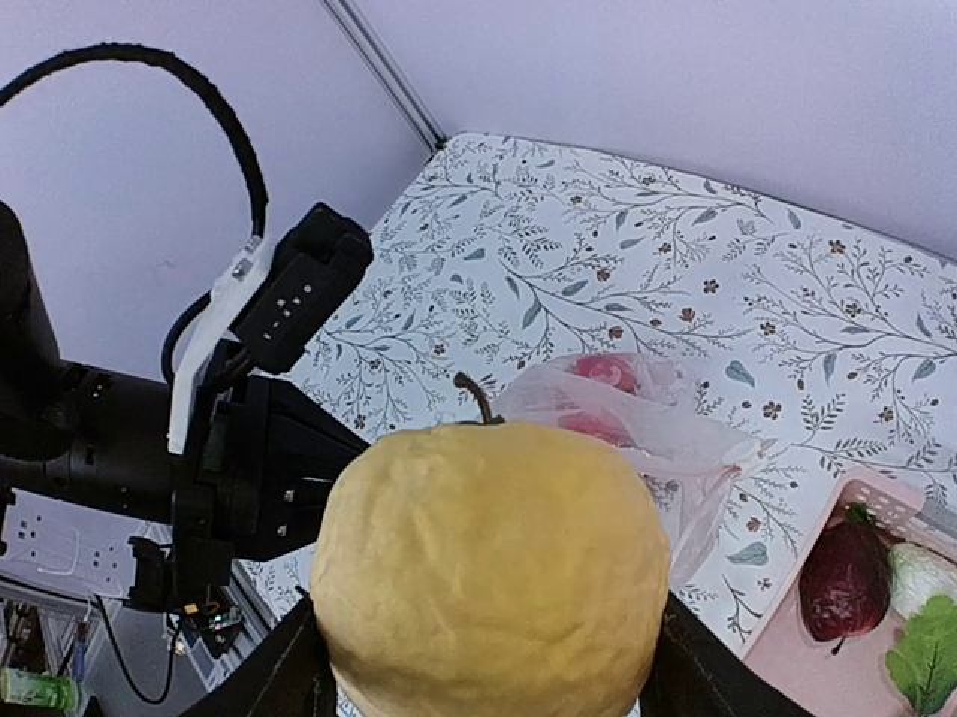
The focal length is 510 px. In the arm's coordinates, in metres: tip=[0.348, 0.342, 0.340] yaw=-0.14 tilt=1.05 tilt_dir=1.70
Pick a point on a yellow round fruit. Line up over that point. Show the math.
Yellow round fruit: pixel (489, 566)
Going straight down, the gripper lands at: (487, 616)
Offset right in the image ≈ 0.012 m
Offset up in the image ≈ 0.006 m
Image right, in the arm's axes = (cos(yaw), sin(yaw)) = (cos(-0.14), sin(-0.14)) = (0.990, -0.140)
Image up, in the arm's axes = (-sin(yaw), cos(yaw)) = (0.140, 0.990)
Move = offset right × image right + offset up × image up = 0.012 × (0.990, -0.140) + 0.006 × (0.140, 0.990) = (0.013, 0.004) m
Target = tip + move = (0.348, 0.342) + (0.013, 0.004) = (0.361, 0.346) m
Distance to move = √(0.013² + 0.004²) = 0.014 m
Already lined up (within 0.02 m)? 0.014 < 0.02, so yes
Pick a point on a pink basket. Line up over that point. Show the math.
Pink basket: pixel (848, 683)
Going straight down, the gripper lands at: (487, 616)
Offset right in the image ≈ 0.142 m
Offset up in the image ≈ -0.082 m
Image right, in the arm's axes = (cos(yaw), sin(yaw)) = (cos(-0.14), sin(-0.14)) = (0.990, -0.140)
Image up, in the arm's axes = (-sin(yaw), cos(yaw)) = (0.140, 0.990)
Move = offset right × image right + offset up × image up = 0.142 × (0.990, -0.140) + (-0.082) × (0.140, 0.990) = (0.129, -0.101) m
Target = tip + move = (0.348, 0.342) + (0.129, -0.101) = (0.477, 0.241) m
Distance to move = √(0.129² + (-0.101)²) = 0.164 m
Already lined up (within 0.02 m)? 0.164 ≥ 0.02, so no
